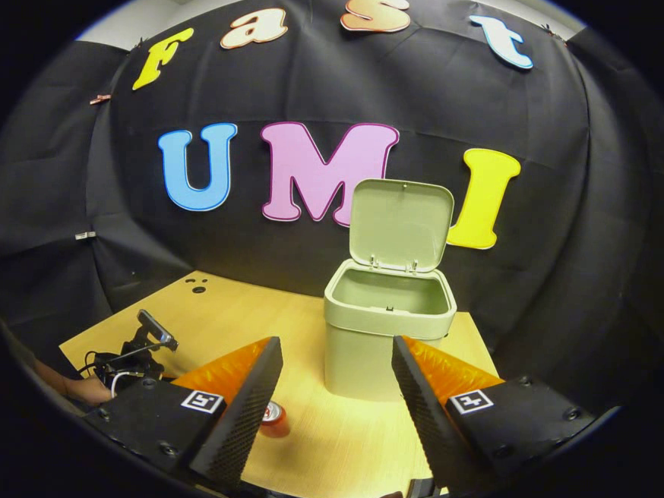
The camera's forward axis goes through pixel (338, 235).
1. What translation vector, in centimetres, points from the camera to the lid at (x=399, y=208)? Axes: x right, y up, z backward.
(11.9, 6.7, -45.3)
